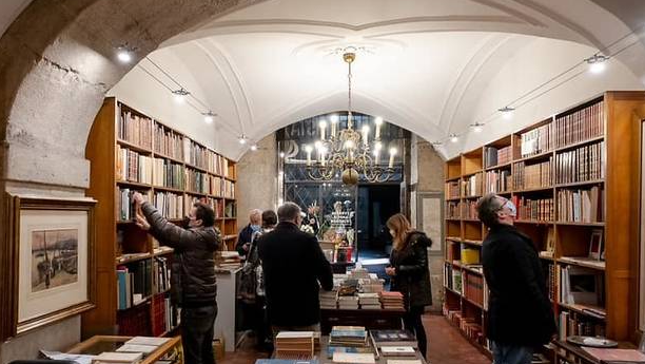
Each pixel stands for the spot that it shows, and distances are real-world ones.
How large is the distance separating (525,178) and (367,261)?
5.34m

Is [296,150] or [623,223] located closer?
[623,223]

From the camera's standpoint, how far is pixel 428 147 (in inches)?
365

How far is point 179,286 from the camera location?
3.63 meters

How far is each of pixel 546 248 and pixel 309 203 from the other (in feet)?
18.2

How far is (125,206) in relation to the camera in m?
4.15

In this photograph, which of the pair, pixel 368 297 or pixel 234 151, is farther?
pixel 234 151

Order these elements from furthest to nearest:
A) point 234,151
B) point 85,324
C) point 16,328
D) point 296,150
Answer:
1. point 296,150
2. point 234,151
3. point 85,324
4. point 16,328

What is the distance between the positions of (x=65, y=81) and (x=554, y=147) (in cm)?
400

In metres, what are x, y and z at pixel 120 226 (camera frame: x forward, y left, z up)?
(4.33, 1.80, -0.40)

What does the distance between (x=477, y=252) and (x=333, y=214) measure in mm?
3575

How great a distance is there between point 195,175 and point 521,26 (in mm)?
4159

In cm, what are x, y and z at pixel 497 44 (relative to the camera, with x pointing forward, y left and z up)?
(561, -195, 152)

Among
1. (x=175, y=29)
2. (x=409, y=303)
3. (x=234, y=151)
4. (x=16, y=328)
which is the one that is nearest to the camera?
(x=16, y=328)

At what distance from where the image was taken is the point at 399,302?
4.07 meters

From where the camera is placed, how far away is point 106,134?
153 inches

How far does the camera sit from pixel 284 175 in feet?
32.3

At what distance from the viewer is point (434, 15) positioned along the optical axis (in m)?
4.25

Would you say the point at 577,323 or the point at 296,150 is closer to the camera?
the point at 577,323

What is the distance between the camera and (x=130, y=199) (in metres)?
4.23

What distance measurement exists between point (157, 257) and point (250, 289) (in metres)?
1.32

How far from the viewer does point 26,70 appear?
7.70 ft

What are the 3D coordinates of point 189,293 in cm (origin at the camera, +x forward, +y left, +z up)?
(353, 97, -81)
